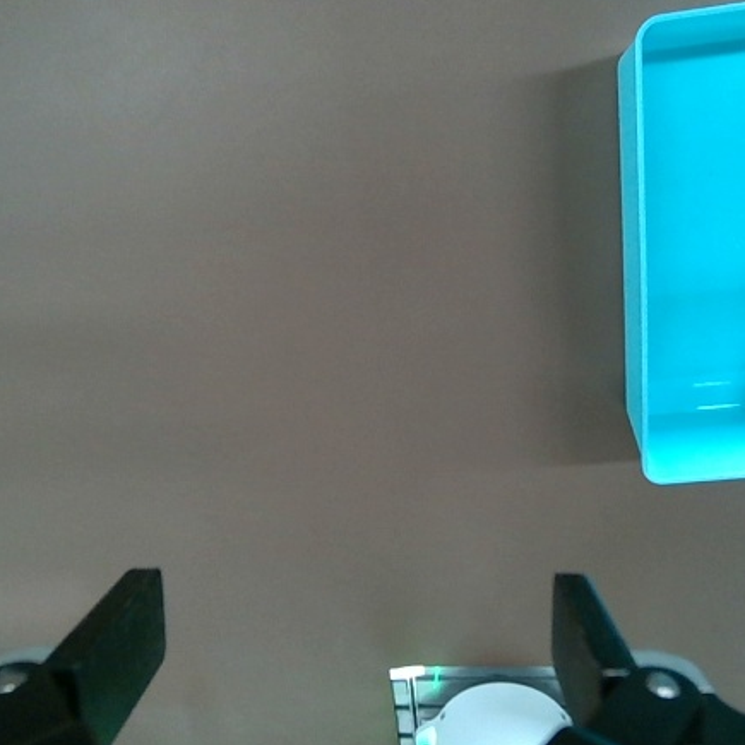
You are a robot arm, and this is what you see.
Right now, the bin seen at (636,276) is 14.9 inches from the gripper tips.
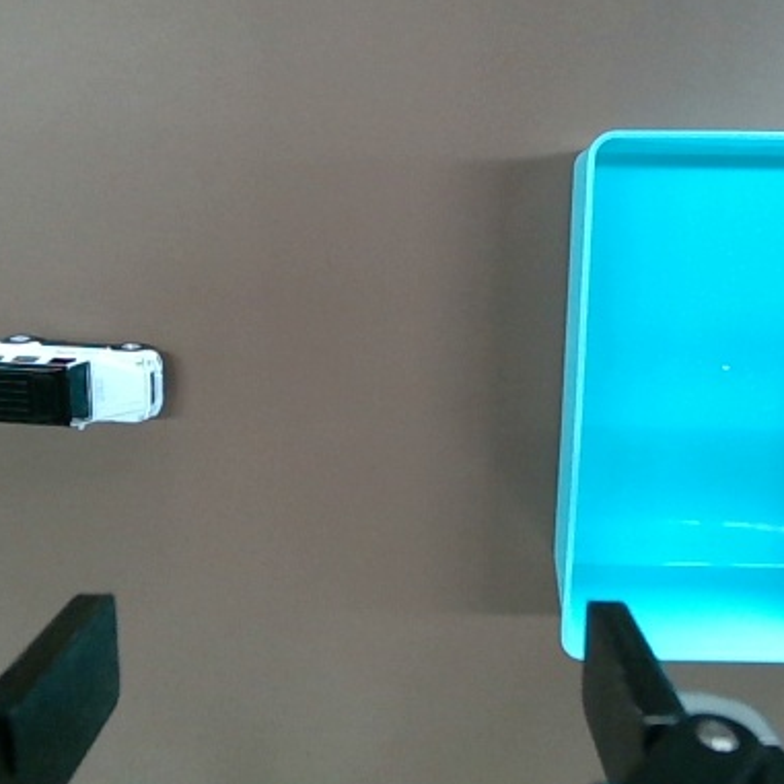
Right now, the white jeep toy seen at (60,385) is 16.4 inches from the gripper tips.
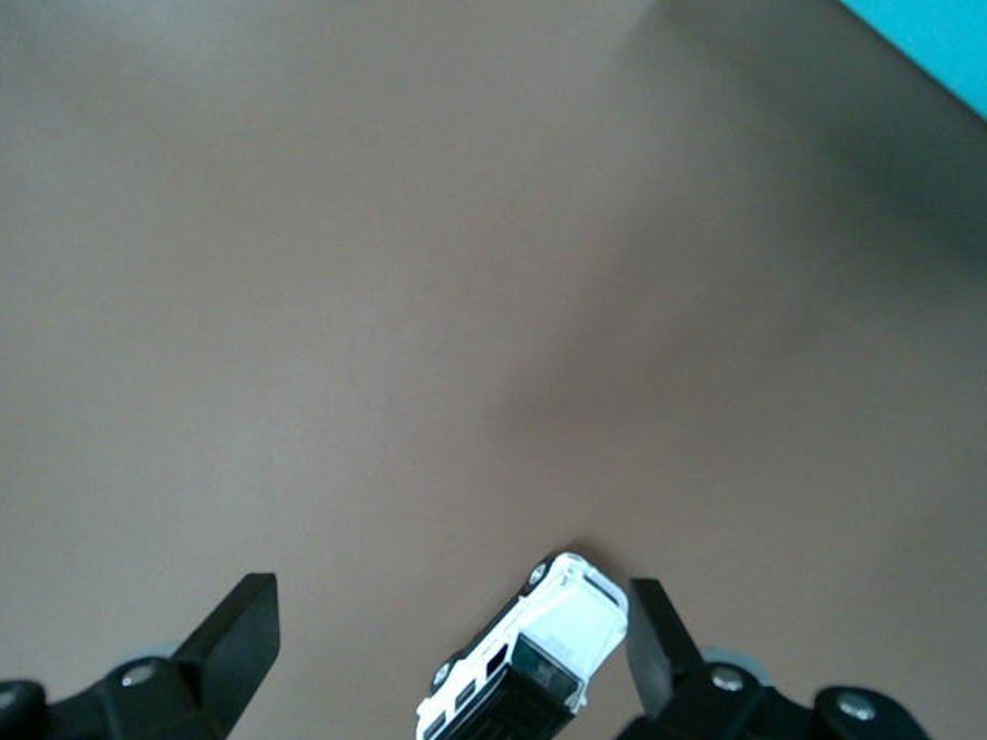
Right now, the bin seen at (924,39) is 11.7 inches from the gripper tips.
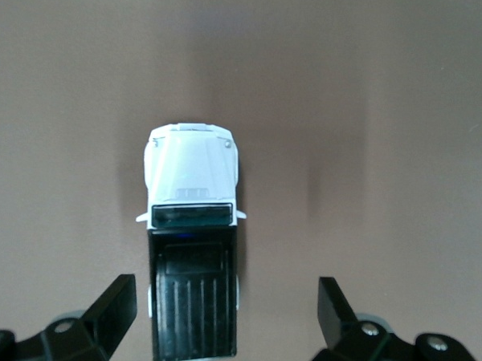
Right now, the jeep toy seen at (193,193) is 2.0 inches from the gripper tips.
